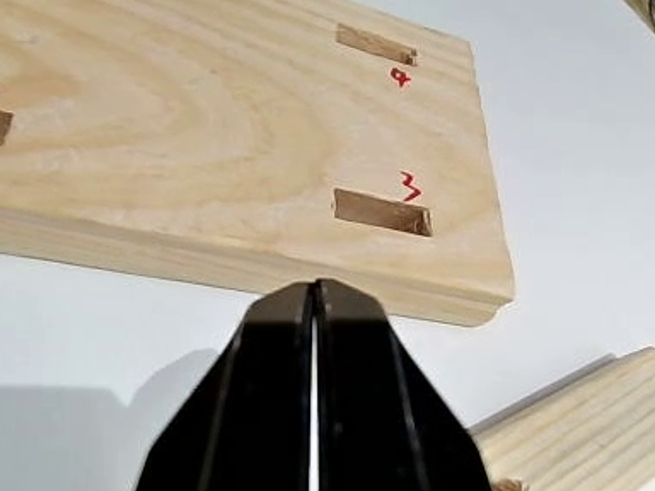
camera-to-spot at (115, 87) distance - 17 centimetres
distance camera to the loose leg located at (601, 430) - 18 centimetres
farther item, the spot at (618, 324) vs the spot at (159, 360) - The spot at (618, 324)
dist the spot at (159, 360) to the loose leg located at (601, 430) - 15 centimetres
